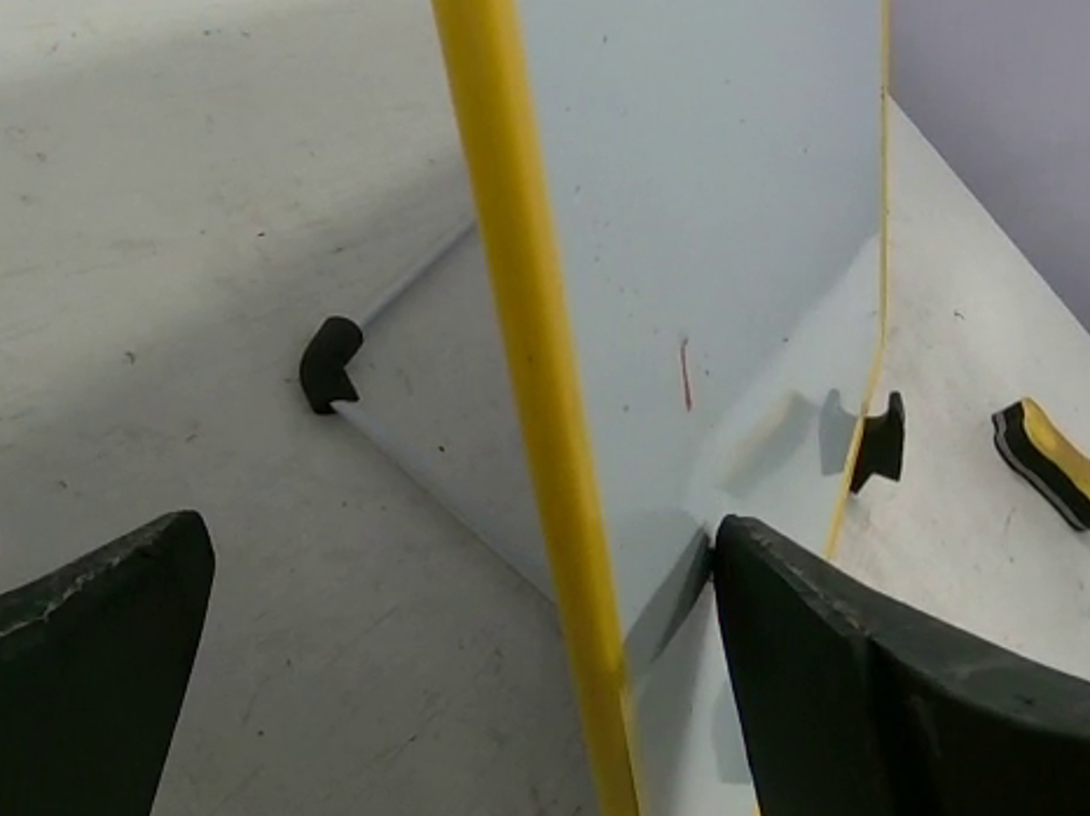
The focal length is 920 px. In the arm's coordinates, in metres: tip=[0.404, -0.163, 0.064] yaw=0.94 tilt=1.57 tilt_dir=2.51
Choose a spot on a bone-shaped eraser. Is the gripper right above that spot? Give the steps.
Bone-shaped eraser: pixel (1051, 461)
Going straight down, the gripper lands at: (457, 535)
Error right in the image ≈ 0.360 m
Error up in the image ≈ 0.190 m
Image right, in the arm's axes = (cos(yaw), sin(yaw)) = (cos(0.94), sin(0.94)) = (0.590, 0.808)
Image up, in the arm's axes = (-sin(yaw), cos(yaw)) = (-0.808, 0.590)
Move = error right × image right + error up × image up = 0.360 × (0.590, 0.808) + 0.190 × (-0.808, 0.590) = (0.059, 0.403) m
New position = tip + move = (0.404, -0.163) + (0.059, 0.403) = (0.463, 0.240) m
Length of the move = √(0.059² + 0.403²) = 0.407 m
Lined up (within 0.02 m)? 0.407 ≥ 0.02, so no
